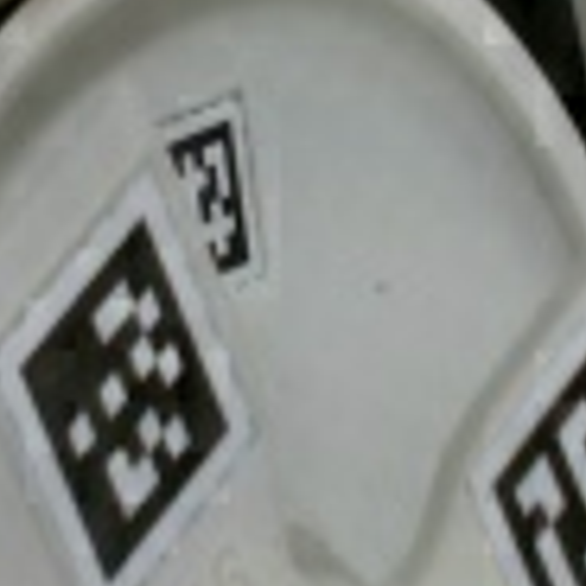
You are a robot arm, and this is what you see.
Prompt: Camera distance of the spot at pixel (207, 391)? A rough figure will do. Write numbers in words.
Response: Thirteen centimetres.

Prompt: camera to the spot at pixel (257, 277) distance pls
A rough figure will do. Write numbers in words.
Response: Twenty-four centimetres.

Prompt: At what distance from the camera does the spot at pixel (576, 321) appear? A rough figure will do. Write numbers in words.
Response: Fourteen centimetres.

